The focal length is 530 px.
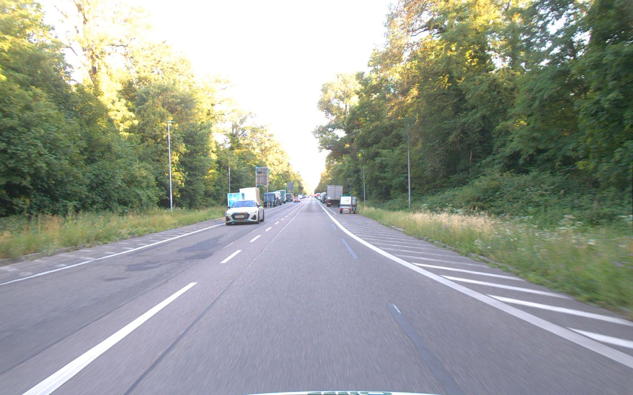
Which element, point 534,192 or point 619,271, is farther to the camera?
point 534,192

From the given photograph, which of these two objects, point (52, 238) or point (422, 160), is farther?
point (422, 160)

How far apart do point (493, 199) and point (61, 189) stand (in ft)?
74.3

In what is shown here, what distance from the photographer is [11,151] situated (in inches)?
858

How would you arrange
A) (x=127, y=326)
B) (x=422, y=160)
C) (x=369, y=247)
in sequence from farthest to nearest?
(x=422, y=160), (x=369, y=247), (x=127, y=326)

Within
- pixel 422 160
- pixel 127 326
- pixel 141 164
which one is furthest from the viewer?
pixel 422 160

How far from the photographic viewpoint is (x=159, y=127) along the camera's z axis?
182 ft

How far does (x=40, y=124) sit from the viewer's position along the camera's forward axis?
935 inches

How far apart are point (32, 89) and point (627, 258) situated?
29143mm

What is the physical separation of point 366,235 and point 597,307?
14.5 metres

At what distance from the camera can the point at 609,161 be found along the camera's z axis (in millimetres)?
20866

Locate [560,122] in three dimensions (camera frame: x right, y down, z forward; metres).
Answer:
(13.59, -3.90, 30.21)

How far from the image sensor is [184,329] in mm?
6135

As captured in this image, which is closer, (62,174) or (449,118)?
(62,174)

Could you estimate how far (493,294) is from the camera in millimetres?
8455

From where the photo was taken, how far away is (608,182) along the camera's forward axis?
21.7m

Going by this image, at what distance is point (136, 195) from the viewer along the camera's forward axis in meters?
39.6

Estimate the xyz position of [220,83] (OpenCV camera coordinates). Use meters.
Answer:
(-14.34, -14.96, 75.04)

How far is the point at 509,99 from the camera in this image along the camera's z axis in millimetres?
37943

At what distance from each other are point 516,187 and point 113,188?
24200 mm

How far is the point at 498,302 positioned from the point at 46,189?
1188 inches

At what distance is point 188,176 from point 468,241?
47.9 m

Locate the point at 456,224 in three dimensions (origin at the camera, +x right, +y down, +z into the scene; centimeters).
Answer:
(443, 95, 1748)
